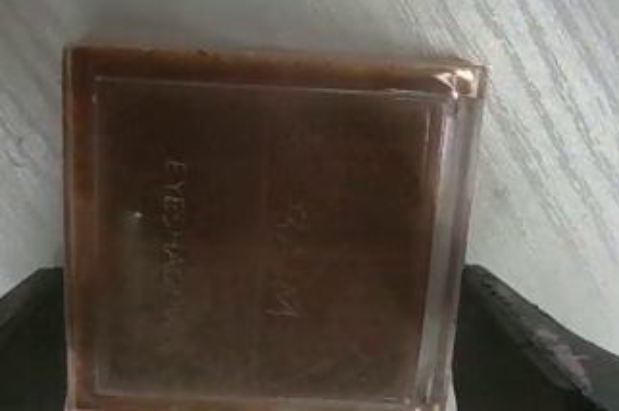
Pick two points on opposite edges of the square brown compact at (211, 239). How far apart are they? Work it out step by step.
Real span ~ 6.6 cm
Edge pixels: (68, 233), (464, 250)
Span in pixels = sqrt((464 - 68)**2 + (250 - 233)**2) = 396 px
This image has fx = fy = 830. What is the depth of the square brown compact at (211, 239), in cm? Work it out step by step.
Depth = focal length * real span / span in pixels = 830 * 6.6 / 396 = 13.8 cm
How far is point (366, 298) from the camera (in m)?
0.14
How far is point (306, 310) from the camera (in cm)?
14.1
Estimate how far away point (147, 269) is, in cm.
13.9
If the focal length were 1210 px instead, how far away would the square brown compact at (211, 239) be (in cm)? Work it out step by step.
Depth = focal length * real span / span in pixels = 1210 * 6.6 / 396 = 20.2 cm
